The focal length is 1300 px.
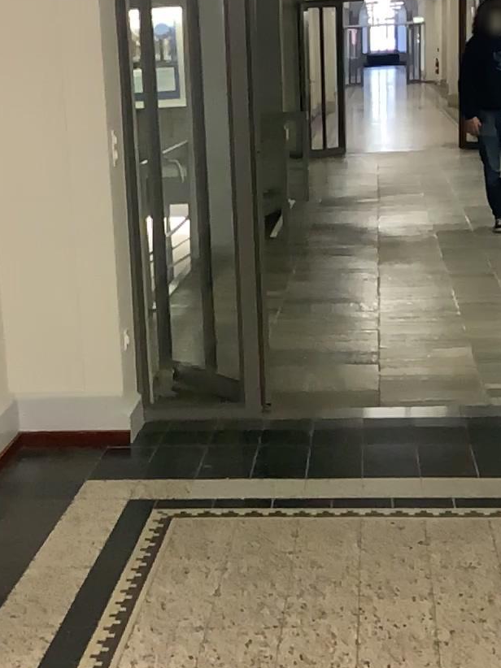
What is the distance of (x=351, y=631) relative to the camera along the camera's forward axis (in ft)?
11.2

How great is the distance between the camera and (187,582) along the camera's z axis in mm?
3748

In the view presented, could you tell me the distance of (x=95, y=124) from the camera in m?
4.90

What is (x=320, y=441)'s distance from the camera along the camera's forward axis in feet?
16.1

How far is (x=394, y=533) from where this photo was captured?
408 centimetres

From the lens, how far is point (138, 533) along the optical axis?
413 cm

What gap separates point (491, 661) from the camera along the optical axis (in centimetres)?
321
